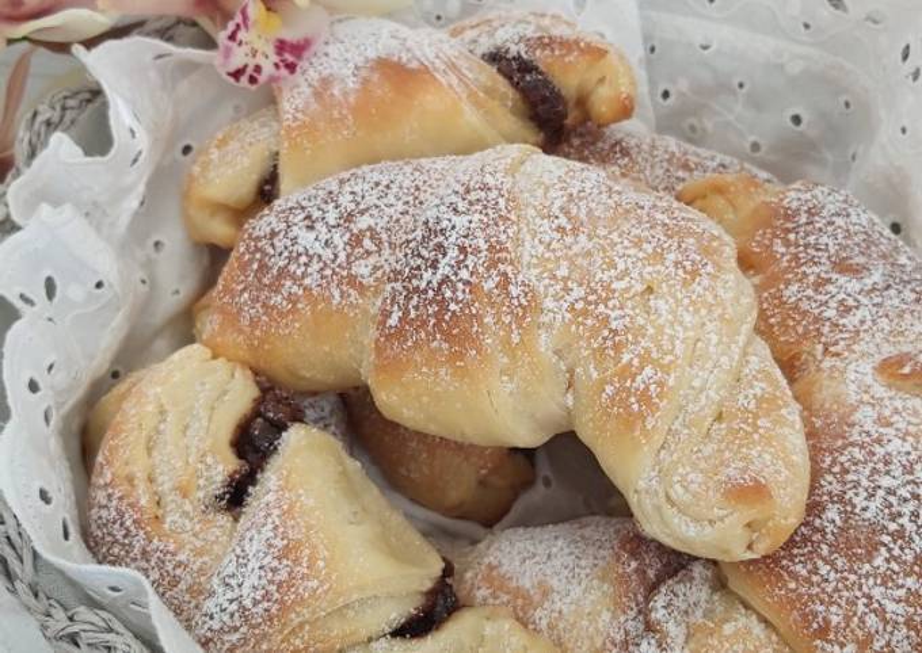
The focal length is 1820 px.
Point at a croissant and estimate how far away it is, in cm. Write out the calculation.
Location: (533, 331)
Edges: (251, 222), (804, 445)
Apparent size = √((804 - 251)² + (445 - 222)²) = 596 px
True size ≈ 11.5 cm
Distance from the camera = focal length × true size / apparent size = 1820 × 11.5 / 596 = 35.1 cm
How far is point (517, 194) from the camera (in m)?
0.362
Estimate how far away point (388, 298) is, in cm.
36.2
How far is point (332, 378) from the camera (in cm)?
38.0
